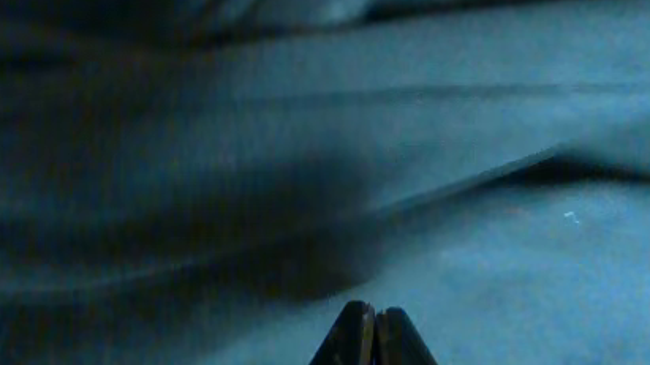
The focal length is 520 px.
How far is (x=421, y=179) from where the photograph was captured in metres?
0.125

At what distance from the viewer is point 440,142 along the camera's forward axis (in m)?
0.120

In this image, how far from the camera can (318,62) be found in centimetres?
11.2

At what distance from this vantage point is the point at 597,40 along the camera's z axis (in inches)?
4.40

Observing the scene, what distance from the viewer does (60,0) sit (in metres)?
0.105

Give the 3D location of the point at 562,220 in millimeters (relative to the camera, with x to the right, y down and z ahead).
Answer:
(63, 10, 131)

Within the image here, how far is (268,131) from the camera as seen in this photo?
0.119m

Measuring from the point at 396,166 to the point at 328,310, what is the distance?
43 mm

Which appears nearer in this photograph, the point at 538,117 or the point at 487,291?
the point at 538,117

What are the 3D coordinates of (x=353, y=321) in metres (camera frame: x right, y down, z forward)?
(0.005, 0.022, 0.083)

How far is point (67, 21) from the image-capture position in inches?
4.22

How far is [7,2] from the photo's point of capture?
4.10 inches

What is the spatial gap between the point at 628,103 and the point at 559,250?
1.70 inches

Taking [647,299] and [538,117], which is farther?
[647,299]

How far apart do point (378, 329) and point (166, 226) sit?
65 mm

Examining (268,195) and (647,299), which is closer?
(268,195)

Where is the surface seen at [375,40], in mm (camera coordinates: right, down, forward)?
(11, -31, 110)

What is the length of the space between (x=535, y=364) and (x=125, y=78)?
13.9 centimetres

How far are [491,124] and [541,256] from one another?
1.71 inches

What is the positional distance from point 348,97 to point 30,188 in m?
0.074

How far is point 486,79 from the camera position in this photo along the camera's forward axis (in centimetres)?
11.5
